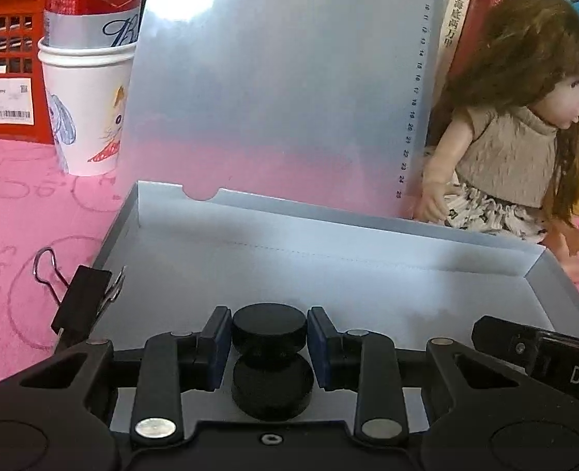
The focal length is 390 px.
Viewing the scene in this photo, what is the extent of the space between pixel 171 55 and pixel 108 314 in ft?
0.559

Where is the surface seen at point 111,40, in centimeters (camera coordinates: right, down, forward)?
(-11.1, -12.3, 20.2)

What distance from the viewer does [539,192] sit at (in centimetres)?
29.6

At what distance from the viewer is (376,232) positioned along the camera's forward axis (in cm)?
23.7

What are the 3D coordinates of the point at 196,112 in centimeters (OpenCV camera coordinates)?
(-6.3, -8.3, 24.7)

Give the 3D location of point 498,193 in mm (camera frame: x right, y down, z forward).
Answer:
(184, -36, 303)

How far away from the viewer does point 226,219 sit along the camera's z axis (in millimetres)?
223

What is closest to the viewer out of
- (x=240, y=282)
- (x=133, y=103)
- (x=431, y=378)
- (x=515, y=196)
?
(x=431, y=378)

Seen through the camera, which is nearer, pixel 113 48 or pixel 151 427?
pixel 151 427

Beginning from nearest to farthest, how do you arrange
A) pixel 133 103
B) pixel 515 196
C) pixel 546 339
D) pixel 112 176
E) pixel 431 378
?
pixel 431 378, pixel 546 339, pixel 133 103, pixel 112 176, pixel 515 196

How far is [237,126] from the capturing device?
260 millimetres

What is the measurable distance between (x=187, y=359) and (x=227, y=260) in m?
0.121

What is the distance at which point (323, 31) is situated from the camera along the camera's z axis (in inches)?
10.06

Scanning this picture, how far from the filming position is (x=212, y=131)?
10.03 inches

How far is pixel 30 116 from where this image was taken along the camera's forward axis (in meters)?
0.270

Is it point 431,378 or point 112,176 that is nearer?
point 431,378

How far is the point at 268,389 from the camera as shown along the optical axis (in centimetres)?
14.3

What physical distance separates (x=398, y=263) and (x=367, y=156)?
0.088 metres

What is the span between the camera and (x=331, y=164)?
28.1 cm

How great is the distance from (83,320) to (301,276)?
12.5cm

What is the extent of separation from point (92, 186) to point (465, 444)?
0.270 m

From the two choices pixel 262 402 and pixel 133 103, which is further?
pixel 133 103

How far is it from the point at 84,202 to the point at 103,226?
0.032 meters
